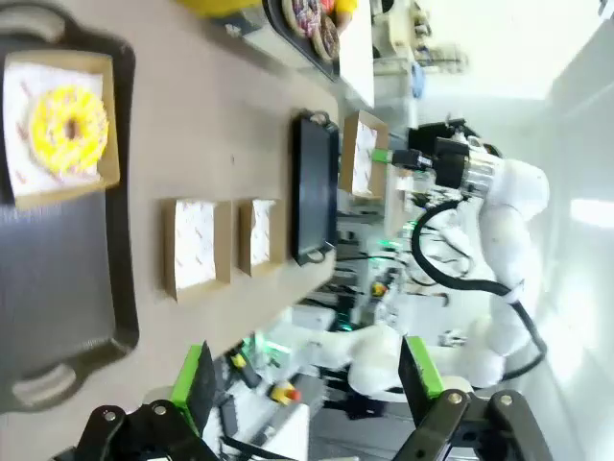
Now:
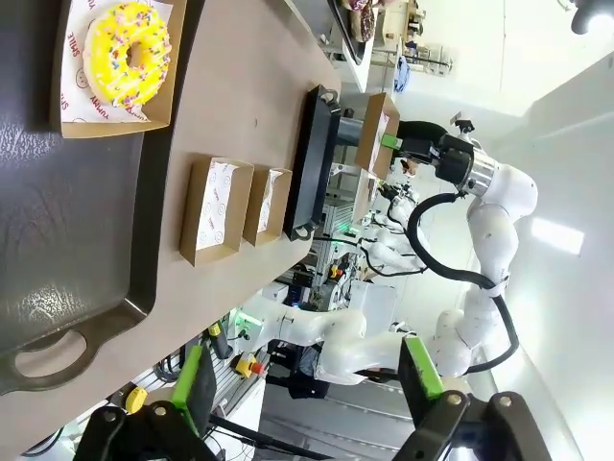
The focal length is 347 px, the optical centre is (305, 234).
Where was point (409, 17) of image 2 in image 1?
[414, 21]
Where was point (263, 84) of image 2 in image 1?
[232, 120]
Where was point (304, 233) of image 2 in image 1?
[319, 256]
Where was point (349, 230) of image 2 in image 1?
[388, 245]
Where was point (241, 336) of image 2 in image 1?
[271, 365]
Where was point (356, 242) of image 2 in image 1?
[394, 256]
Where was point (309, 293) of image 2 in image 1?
[355, 313]
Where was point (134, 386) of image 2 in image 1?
hidden
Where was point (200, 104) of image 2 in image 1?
[160, 153]
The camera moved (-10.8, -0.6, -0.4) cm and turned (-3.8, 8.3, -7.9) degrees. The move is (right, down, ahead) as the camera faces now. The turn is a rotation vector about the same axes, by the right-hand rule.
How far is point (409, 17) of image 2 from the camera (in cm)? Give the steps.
In image 1: (414, 21)
Lens distortion: too large to triangulate
Estimated depth ~ 398.5 cm
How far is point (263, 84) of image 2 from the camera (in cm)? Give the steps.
In image 1: (232, 120)
Lens distortion: too large to triangulate
Estimated depth ~ 55.3 cm
